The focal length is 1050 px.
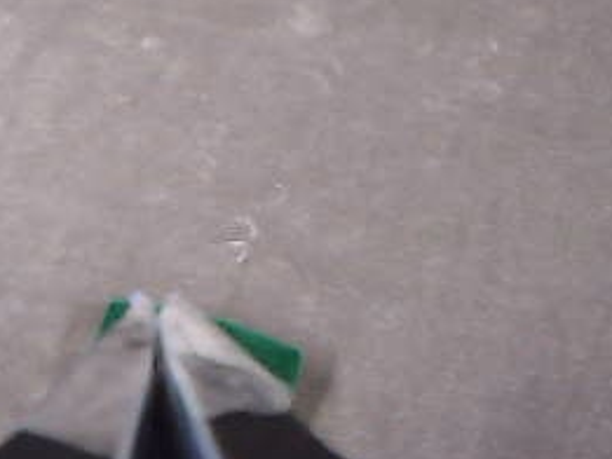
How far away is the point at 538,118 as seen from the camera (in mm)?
461

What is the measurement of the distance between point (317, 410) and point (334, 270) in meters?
0.060

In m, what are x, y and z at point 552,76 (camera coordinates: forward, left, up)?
(0.477, -0.106, 0.068)

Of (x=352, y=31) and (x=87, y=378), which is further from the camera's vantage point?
(x=352, y=31)

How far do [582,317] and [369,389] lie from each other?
8.2 cm

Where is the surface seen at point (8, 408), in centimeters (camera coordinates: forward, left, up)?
(36.4, 10.3, -6.3)

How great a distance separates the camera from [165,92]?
18.37 inches

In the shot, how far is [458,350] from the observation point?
38.6 centimetres

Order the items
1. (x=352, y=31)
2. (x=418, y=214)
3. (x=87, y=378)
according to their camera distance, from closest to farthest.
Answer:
1. (x=87, y=378)
2. (x=418, y=214)
3. (x=352, y=31)

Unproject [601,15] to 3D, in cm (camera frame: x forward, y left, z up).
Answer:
(50.5, -13.5, 10.0)

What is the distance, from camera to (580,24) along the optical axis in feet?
1.641

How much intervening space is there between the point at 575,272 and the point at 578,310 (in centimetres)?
1.7

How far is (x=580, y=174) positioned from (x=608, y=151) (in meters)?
0.018

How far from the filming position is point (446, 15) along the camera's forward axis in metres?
0.504

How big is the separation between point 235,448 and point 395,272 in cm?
31.4

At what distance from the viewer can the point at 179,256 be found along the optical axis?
40.8 cm

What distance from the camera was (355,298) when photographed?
1.309 ft

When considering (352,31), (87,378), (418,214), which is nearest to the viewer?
(87,378)

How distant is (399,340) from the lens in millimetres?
388

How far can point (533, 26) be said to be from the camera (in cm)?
49.8
